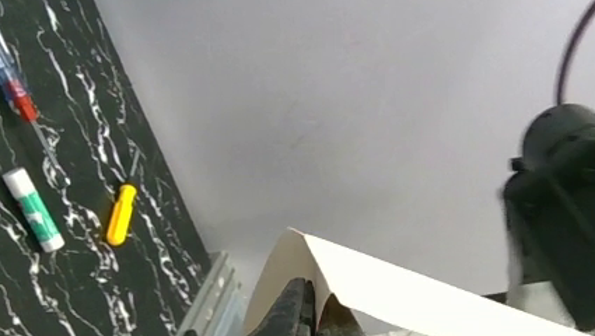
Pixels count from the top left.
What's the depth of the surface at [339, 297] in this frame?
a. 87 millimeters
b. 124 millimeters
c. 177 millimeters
b. 124 millimeters
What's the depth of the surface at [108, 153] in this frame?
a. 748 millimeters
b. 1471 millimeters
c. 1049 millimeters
a. 748 millimeters
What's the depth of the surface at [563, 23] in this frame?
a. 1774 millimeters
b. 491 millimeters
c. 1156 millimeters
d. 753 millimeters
d. 753 millimeters
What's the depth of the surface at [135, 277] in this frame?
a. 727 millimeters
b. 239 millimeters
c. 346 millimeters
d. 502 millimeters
a. 727 millimeters
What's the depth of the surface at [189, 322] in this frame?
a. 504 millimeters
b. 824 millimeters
b. 824 millimeters
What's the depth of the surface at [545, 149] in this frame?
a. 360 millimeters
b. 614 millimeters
a. 360 millimeters
